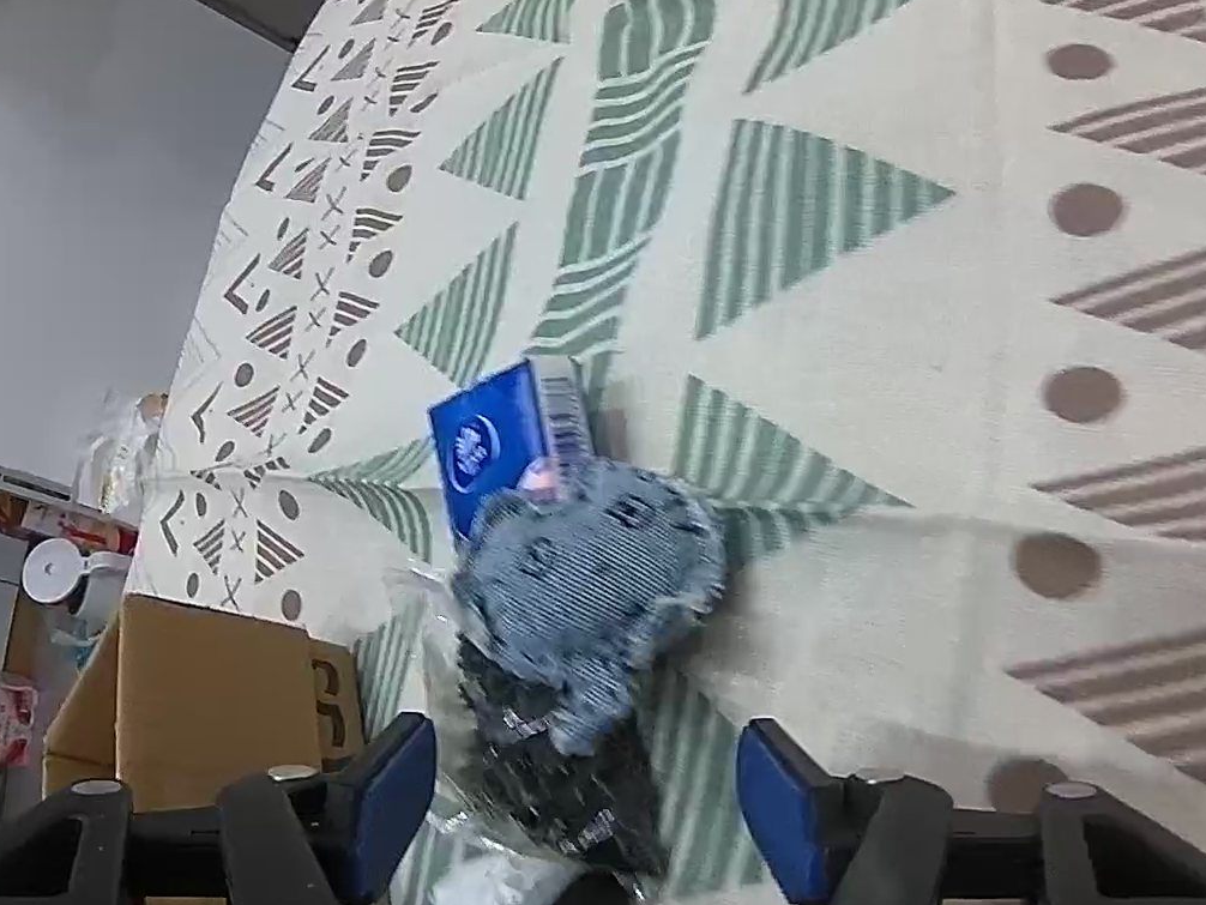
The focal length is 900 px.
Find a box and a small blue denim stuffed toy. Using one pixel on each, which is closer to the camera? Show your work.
Box: at (516, 428), depth ≈ 22.9 cm
Small blue denim stuffed toy: at (570, 590), depth ≈ 19.9 cm
Comparison: 19.9 < 22.9
Closer to the camera: small blue denim stuffed toy
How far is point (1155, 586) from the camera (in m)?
0.14
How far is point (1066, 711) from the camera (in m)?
0.15
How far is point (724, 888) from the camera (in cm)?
19.7
